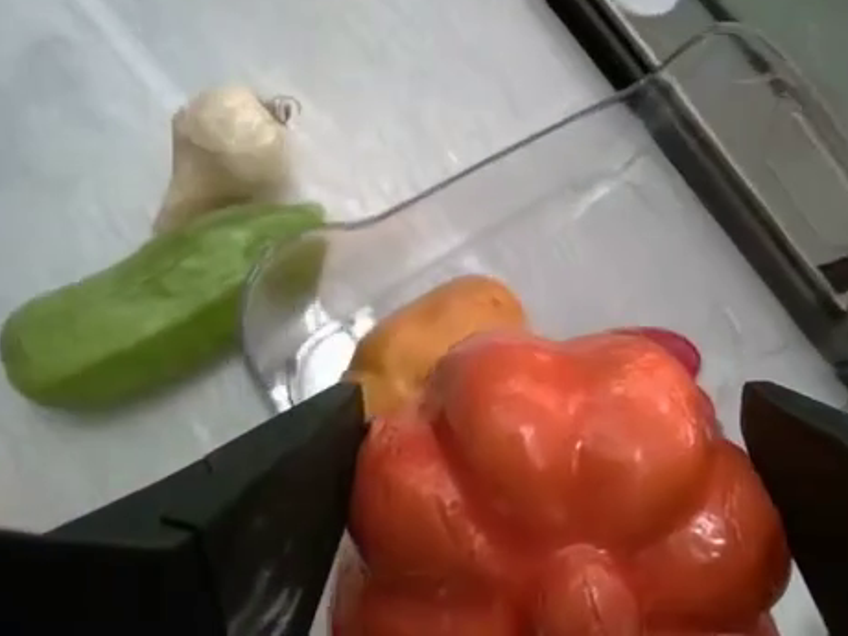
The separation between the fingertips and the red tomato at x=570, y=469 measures 1.2 inches.
